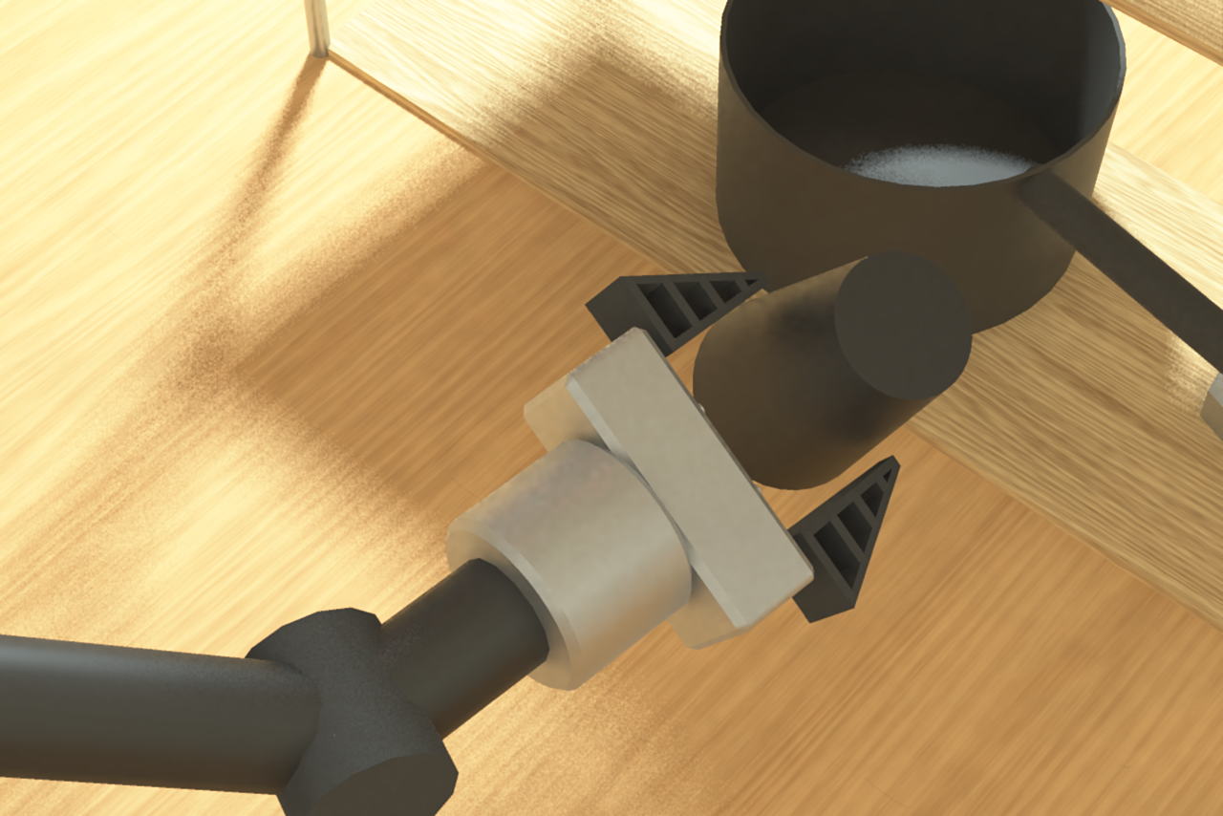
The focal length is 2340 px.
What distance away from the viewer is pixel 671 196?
4.079 feet

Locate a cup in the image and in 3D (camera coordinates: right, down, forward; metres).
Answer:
[831,366], at (0.075, -0.014, 0.801)

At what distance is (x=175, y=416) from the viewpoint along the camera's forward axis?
1.16 m

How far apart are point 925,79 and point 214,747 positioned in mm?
714

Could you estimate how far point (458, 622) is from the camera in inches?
29.64

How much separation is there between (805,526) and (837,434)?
39 millimetres

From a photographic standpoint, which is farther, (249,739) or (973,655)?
(973,655)

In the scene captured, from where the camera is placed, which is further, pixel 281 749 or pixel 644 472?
pixel 644 472

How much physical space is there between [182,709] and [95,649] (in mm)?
32

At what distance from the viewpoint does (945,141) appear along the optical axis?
1.26 meters

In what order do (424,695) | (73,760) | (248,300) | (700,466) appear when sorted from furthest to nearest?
1. (248,300)
2. (700,466)
3. (424,695)
4. (73,760)

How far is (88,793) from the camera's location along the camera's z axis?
103.2cm

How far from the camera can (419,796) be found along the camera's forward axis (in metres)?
0.74

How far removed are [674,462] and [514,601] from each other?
0.07 meters

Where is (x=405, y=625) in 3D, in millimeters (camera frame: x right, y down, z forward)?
(-66, 70, 754)

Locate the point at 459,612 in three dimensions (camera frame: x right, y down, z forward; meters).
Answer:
(-0.049, 0.066, 0.755)

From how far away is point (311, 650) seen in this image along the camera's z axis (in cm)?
73.8

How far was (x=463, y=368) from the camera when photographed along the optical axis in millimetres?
1179
